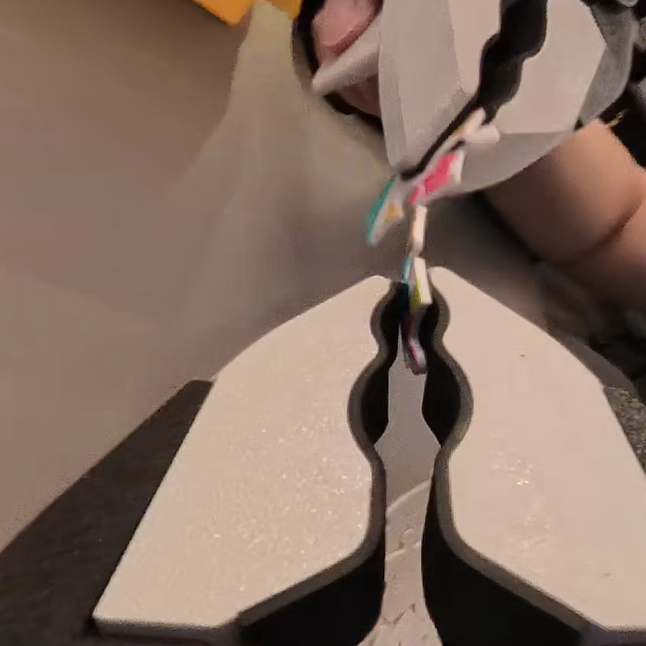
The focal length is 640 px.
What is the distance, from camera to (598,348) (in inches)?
78.47

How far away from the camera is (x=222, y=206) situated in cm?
28.0

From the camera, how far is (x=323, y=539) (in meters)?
0.07

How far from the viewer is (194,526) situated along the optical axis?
0.250ft

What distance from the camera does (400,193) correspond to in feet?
0.46

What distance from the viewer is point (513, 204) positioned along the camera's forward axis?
0.42 meters

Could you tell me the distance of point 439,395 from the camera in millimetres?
100
